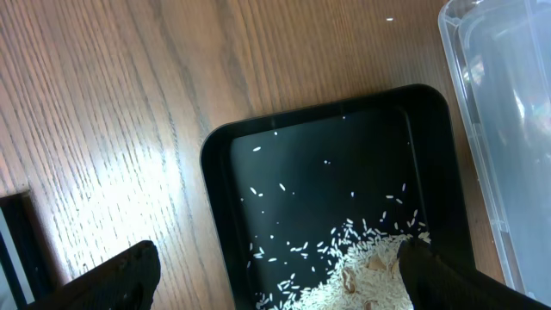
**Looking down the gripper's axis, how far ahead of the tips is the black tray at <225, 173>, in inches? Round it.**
~5 in

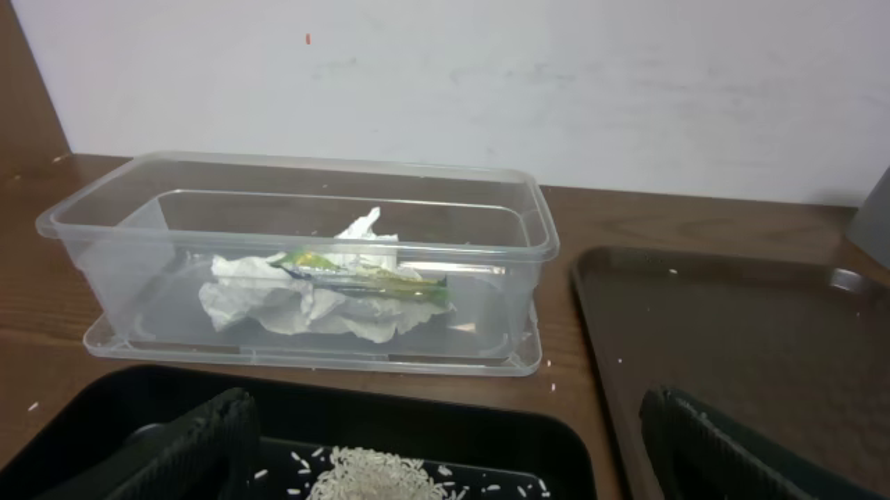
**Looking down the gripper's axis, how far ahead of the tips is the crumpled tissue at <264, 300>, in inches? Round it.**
~7 in

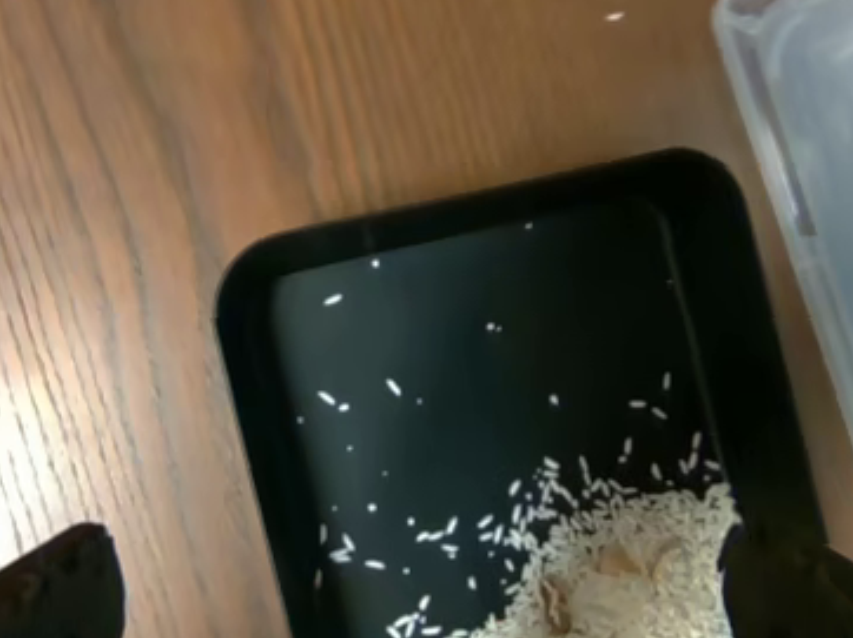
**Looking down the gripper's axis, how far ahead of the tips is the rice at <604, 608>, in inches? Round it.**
~5 in

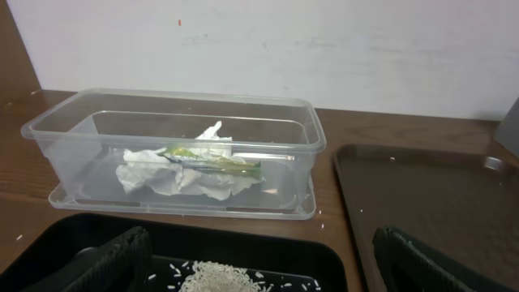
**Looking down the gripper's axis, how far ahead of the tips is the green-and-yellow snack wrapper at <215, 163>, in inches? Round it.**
~7 in

